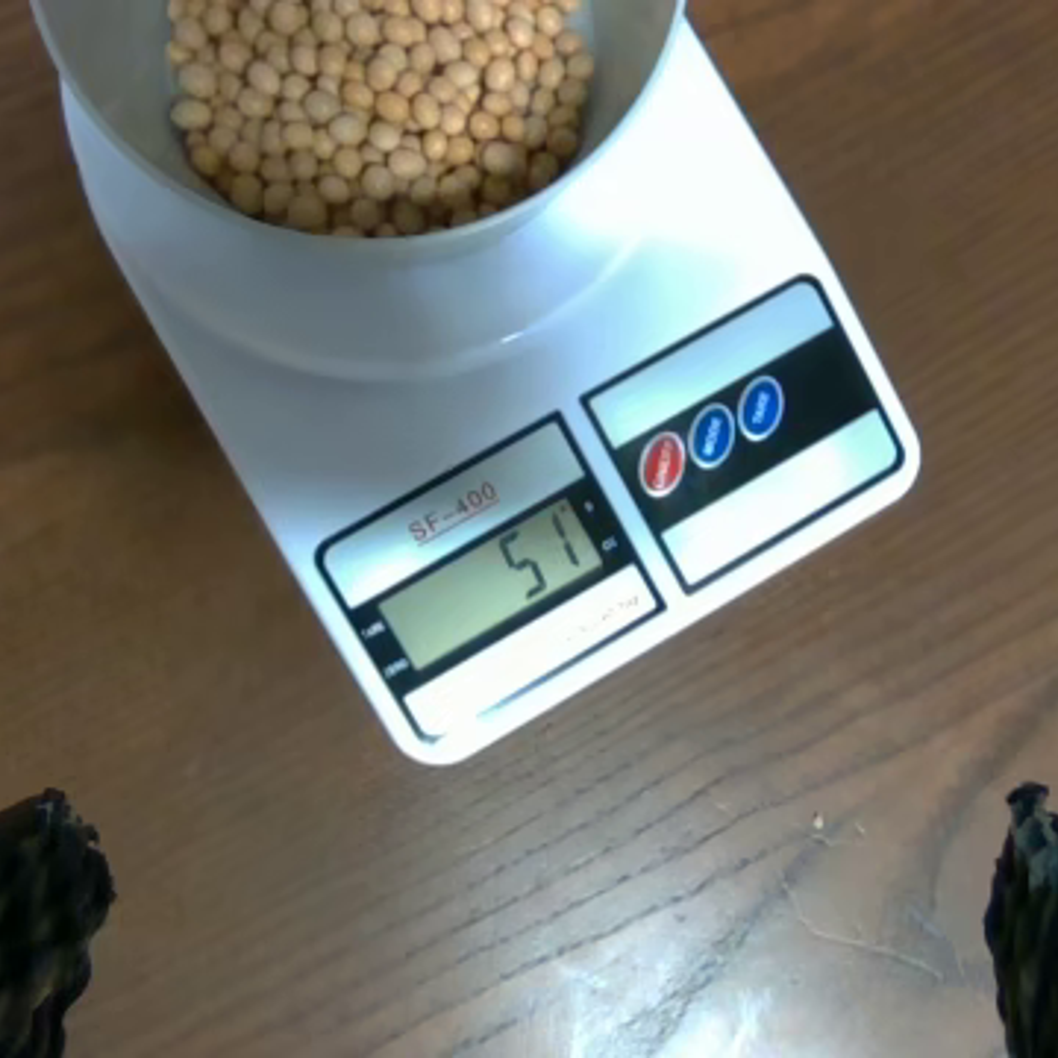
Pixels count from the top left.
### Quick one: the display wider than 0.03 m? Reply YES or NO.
NO

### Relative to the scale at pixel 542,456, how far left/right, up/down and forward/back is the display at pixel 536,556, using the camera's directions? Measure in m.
left 0.001 m, then down 0.024 m, then forward 0.001 m

